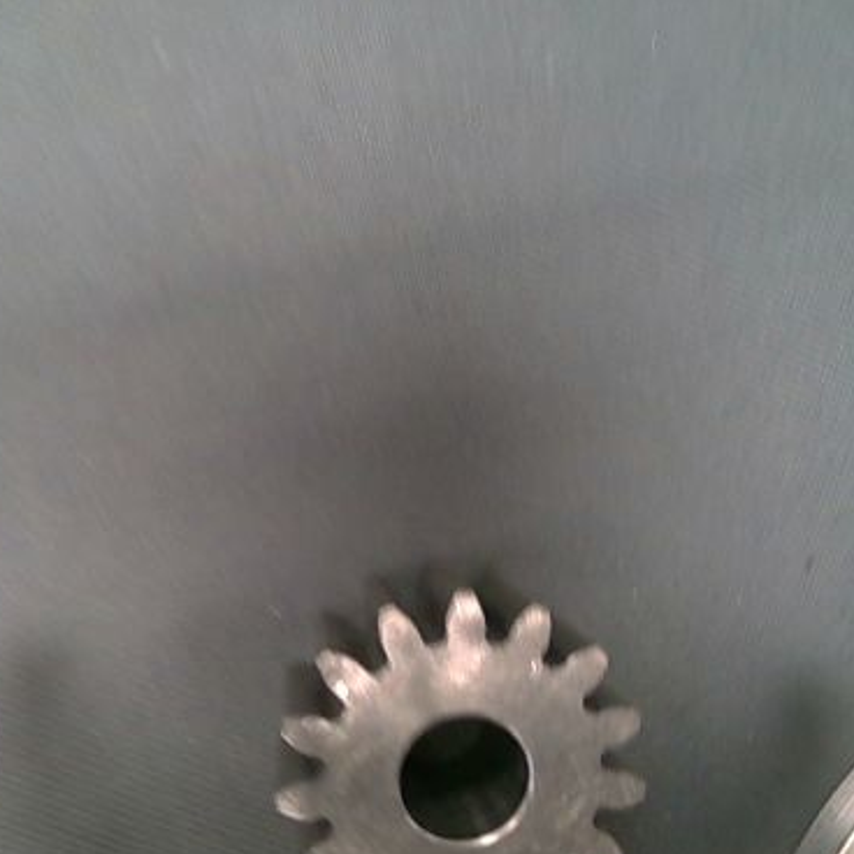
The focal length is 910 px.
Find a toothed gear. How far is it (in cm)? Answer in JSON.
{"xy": [462, 676], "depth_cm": 11.8}
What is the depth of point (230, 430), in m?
0.123
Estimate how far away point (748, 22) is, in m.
0.123
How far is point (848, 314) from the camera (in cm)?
12.7
